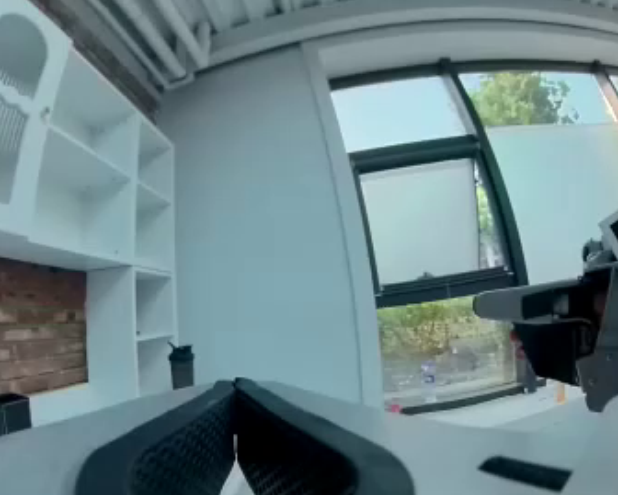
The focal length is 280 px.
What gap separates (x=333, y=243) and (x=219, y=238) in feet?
1.913

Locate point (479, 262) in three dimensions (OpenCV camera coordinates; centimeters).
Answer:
(105.1, 9.0, 171.1)

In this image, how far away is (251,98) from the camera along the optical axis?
160.1cm

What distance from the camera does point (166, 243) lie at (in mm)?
1087

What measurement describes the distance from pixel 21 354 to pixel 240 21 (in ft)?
7.412

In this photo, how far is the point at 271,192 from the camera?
1456 millimetres

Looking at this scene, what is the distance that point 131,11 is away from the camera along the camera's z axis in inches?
36.16

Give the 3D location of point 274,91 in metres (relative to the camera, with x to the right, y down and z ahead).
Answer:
(-0.169, -0.971, 1.604)

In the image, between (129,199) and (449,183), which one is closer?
(129,199)

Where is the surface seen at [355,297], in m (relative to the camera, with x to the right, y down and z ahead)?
(0.221, 0.229, 1.336)

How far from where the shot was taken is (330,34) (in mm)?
1665

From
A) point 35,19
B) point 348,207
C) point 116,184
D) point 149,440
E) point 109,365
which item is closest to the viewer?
point 149,440

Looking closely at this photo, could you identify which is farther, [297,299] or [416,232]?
[416,232]

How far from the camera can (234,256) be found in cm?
138.7

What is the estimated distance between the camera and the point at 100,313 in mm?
769

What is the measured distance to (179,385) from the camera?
80.6 centimetres

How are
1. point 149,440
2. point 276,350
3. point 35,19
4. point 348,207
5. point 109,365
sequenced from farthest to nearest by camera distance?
1. point 348,207
2. point 276,350
3. point 109,365
4. point 35,19
5. point 149,440

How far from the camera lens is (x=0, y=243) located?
1.262 feet

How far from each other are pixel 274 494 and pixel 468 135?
7.295 feet

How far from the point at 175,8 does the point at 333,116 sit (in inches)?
40.30

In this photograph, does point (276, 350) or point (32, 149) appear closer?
point (32, 149)

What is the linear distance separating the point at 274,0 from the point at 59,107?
1558 mm

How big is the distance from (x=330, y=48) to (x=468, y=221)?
1399 millimetres
